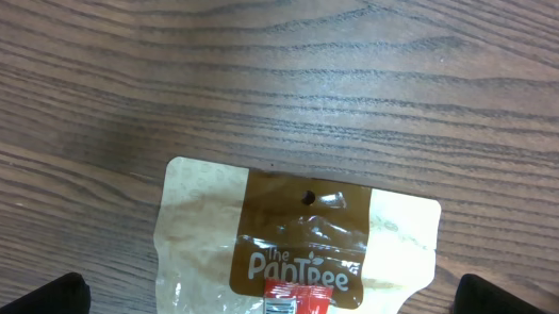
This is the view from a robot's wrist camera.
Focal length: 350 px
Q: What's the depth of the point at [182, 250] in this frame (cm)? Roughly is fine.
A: 18 centimeters.
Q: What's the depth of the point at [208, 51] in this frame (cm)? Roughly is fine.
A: 18 centimeters.
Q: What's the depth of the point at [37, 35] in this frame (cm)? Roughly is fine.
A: 17 centimeters.
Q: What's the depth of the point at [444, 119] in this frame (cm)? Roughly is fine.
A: 20 centimeters.
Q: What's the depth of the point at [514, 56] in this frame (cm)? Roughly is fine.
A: 19 centimeters.
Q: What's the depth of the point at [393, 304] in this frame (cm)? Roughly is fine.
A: 19 centimeters.
